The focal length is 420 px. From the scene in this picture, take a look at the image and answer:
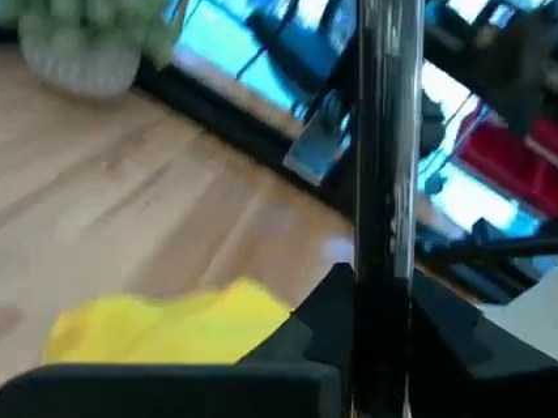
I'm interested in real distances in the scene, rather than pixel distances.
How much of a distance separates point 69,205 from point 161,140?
136 millimetres

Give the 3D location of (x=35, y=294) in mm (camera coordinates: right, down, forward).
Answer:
(-143, 51, 270)

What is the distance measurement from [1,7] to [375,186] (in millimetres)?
402

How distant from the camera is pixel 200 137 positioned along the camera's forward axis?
19.01 inches

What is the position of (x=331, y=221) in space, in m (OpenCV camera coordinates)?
(0.061, 0.014, 0.486)

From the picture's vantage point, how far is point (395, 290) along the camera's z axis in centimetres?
7.9

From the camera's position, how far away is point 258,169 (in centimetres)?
49.1

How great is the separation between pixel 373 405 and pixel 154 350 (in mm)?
177

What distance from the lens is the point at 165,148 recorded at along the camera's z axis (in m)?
0.438

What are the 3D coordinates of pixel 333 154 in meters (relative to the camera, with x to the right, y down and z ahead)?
(0.074, -0.072, 0.557)

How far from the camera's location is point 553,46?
261 mm

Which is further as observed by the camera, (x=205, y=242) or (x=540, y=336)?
(x=205, y=242)

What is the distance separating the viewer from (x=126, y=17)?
0.366 metres

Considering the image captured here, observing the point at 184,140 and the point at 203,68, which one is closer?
the point at 184,140

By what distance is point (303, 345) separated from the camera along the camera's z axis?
64mm

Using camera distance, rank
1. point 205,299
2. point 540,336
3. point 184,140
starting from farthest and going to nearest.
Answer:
point 184,140, point 205,299, point 540,336

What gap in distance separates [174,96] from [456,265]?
0.390 m

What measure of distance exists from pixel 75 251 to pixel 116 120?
172mm

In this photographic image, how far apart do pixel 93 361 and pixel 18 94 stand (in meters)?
0.266

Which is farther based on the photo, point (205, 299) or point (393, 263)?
point (205, 299)

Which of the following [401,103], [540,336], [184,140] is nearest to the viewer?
[401,103]

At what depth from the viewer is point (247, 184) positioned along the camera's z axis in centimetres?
46.0

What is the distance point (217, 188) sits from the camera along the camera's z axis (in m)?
0.429
